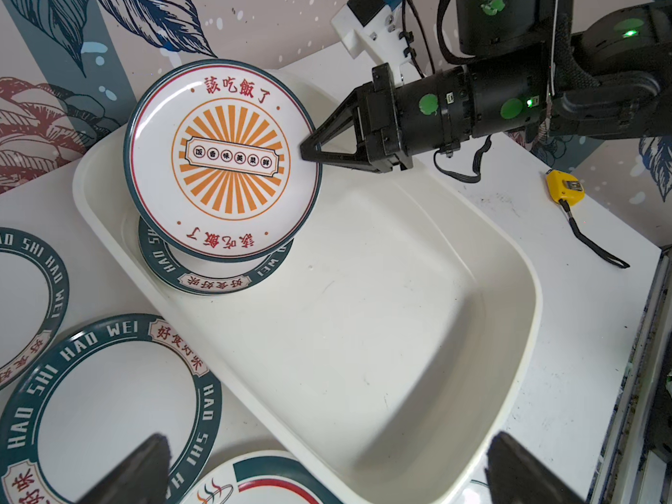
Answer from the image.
- do i go right to grab the green-rimmed plate at (121, 383)?
A) No B) Yes
- A) No
- By how much should the gripper move forward to bring its tips level with the green-rimmed plate at (121, 383)?
A) 11.3 in B) 6.7 in
- B) 6.7 in
